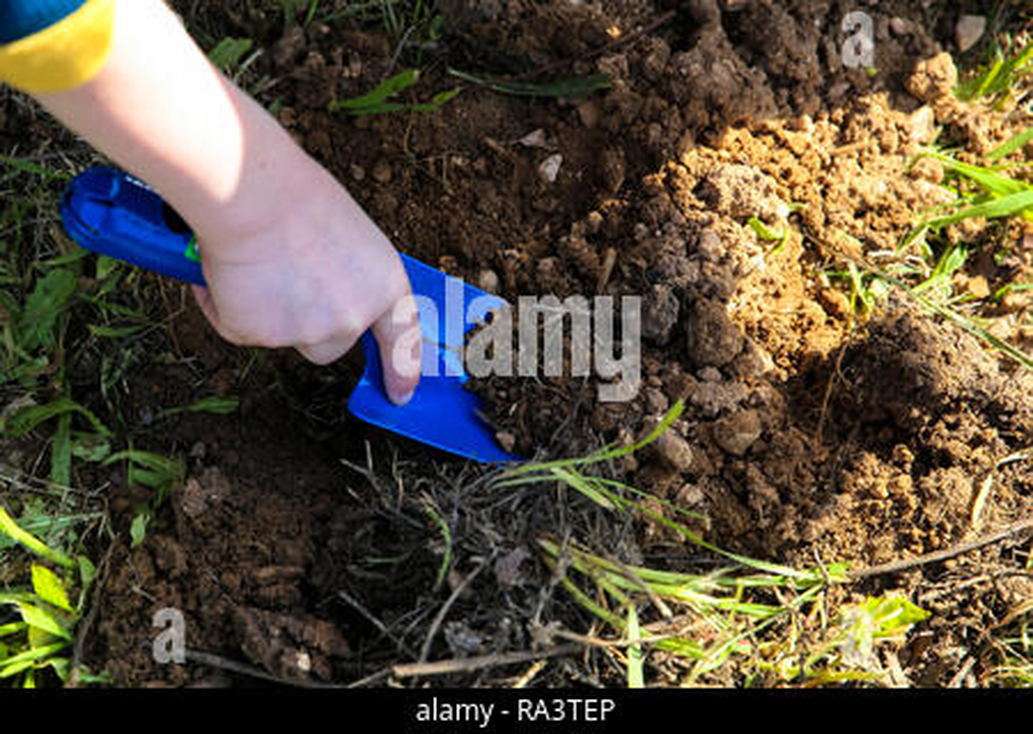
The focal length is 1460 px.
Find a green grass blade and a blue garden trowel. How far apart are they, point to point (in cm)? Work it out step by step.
Green grass blade: pixel (538, 88), depth ≈ 60.9 cm
Blue garden trowel: pixel (435, 292), depth ≈ 57.8 cm
Difference in the image plane ≈ 9.6 cm
Depth difference = 60.9 - 57.8 = 3.1 cm
Straight-line distance = sqrt(difference in the image plane^2 + depth difference^2) = sqrt(9.6^2 + 3.1^2) = 10.1 cm
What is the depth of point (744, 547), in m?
0.568
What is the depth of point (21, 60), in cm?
43.5
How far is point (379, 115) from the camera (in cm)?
60.9
